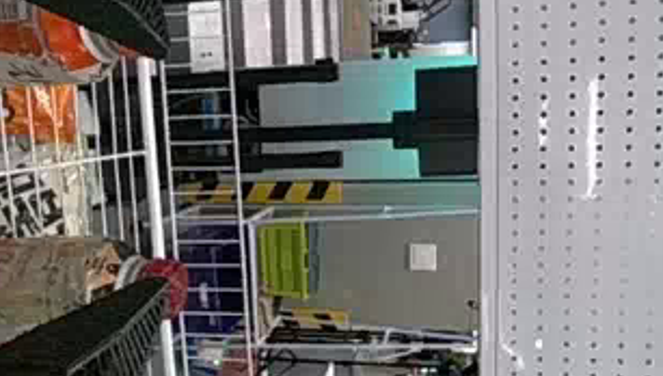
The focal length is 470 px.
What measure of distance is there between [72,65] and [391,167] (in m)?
1.94

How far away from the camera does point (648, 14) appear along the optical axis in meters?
0.38

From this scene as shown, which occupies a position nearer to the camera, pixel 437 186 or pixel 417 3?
pixel 437 186

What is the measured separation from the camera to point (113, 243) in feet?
0.99

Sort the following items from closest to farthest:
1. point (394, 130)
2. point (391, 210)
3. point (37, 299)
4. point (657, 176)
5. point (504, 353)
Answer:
1. point (37, 299)
2. point (657, 176)
3. point (504, 353)
4. point (394, 130)
5. point (391, 210)

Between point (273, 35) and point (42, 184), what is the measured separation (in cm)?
211.4

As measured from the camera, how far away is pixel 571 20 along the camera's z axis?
39.5cm

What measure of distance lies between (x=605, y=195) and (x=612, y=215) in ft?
0.06

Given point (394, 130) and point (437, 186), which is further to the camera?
point (437, 186)

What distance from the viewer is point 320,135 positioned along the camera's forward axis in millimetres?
1394

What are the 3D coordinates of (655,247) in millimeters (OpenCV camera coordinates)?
(299, 55, 418)

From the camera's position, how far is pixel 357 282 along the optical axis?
223.5 cm

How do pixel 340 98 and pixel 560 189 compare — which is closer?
pixel 560 189

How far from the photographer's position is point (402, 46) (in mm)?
4558

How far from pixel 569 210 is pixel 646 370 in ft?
0.57

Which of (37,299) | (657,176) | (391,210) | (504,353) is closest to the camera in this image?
(37,299)

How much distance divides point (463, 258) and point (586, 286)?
1720 mm

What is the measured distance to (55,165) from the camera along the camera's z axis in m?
0.39

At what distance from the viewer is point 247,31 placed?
7.209 ft

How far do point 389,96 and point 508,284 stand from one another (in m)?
1.75

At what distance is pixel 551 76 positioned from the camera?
16.05 inches

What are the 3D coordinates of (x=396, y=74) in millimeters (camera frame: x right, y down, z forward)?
(298, -520, 2107)

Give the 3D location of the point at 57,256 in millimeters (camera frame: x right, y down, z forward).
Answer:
(-163, 40, 287)
